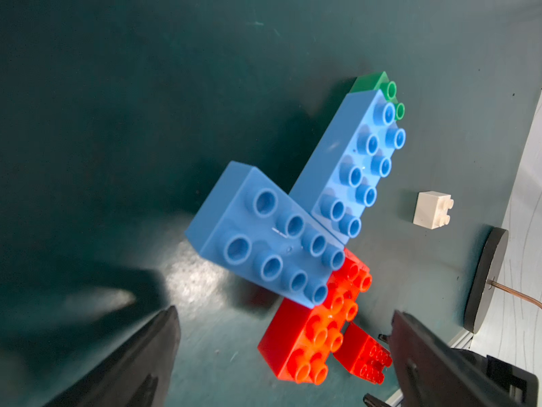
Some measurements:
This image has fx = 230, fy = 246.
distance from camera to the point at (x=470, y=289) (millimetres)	438
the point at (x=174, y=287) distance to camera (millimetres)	107
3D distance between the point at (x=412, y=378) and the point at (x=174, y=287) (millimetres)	102
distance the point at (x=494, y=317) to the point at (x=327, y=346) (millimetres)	703
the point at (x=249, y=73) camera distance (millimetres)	103
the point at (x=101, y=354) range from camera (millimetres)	97
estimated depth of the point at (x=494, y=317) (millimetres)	534
